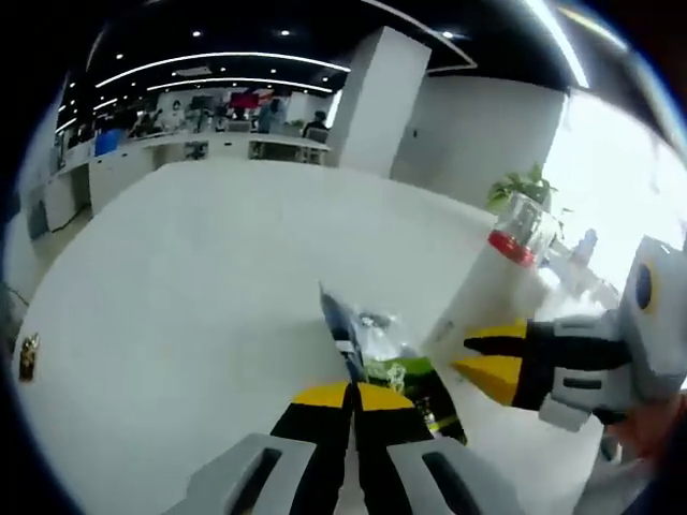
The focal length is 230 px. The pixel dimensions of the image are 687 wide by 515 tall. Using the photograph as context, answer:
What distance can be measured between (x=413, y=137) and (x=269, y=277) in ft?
11.374

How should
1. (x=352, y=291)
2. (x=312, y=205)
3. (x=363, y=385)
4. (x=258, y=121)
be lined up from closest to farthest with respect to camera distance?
(x=363, y=385)
(x=352, y=291)
(x=312, y=205)
(x=258, y=121)

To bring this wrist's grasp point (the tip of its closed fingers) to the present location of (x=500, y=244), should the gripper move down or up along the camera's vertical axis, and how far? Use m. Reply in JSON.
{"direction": "up", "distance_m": 0.078}

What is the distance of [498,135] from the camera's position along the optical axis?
5.634 feet

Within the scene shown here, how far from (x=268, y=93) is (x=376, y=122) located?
9.505 ft

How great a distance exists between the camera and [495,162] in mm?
1839

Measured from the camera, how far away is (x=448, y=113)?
7.286 ft

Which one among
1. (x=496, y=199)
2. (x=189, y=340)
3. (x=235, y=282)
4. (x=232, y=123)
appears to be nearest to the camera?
(x=189, y=340)

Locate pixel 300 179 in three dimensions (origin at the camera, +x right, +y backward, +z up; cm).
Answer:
(-15.8, -60.2, 29.2)

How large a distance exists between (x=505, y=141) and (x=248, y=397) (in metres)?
2.740

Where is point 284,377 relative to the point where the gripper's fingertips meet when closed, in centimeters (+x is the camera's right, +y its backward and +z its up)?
(-4.9, -2.8, -2.1)

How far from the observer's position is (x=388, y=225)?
46.0 centimetres

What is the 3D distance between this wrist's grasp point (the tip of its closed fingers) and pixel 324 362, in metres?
0.055

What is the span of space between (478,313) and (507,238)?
6.4 centimetres

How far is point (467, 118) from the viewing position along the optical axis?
1.999m

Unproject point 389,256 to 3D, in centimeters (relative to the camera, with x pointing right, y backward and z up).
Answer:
(5.3, -34.8, 3.6)

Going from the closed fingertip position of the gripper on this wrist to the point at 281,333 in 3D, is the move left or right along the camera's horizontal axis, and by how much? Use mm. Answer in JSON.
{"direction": "left", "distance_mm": 59}

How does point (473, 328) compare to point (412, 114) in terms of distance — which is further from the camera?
point (412, 114)

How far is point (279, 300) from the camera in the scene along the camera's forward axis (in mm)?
213

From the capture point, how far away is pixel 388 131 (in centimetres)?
224.3

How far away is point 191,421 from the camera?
0.099m

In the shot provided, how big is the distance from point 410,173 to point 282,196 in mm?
3042

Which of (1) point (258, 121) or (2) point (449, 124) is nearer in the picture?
(2) point (449, 124)

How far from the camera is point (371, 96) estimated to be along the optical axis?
6.216 ft

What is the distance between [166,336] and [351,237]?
29.8 cm

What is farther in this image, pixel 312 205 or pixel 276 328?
pixel 312 205

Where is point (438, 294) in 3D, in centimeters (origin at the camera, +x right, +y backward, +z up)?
(11.6, -29.9, -2.0)
